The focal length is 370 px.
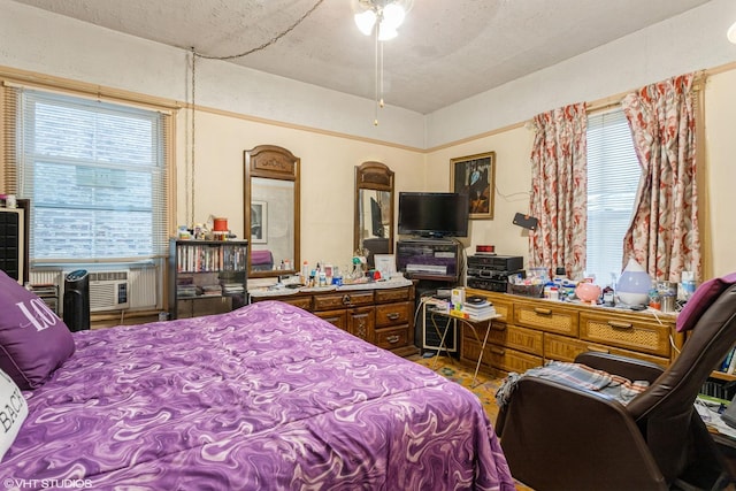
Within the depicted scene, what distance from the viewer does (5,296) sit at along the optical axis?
4.20 feet

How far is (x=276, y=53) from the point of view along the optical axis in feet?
10.3

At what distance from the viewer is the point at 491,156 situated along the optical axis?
150 inches

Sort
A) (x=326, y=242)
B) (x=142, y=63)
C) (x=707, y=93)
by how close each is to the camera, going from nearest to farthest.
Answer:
(x=707, y=93), (x=142, y=63), (x=326, y=242)

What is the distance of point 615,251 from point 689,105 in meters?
1.12

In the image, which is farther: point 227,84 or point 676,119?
point 227,84

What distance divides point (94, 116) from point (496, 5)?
9.87ft

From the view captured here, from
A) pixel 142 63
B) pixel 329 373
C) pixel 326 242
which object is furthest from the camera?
pixel 326 242

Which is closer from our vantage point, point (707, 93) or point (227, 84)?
point (707, 93)

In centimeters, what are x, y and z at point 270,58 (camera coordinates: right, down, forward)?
(-85, -164, 321)

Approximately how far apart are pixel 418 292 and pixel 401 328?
44 cm

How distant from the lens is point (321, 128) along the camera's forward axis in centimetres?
383

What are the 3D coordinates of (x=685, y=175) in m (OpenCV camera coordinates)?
(2.15, -0.48, 2.48)

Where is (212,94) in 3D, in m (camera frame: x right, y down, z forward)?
(-1.38, -1.33, 3.23)

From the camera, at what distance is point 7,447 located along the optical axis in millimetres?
857

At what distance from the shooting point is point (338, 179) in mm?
3961

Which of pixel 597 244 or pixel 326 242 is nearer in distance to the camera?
pixel 597 244

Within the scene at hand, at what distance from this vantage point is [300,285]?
3398 mm

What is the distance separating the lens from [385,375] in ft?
4.48

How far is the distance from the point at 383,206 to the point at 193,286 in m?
2.20

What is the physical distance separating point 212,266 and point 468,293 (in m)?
2.33

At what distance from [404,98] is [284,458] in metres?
3.91

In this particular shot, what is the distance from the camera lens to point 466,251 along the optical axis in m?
4.16
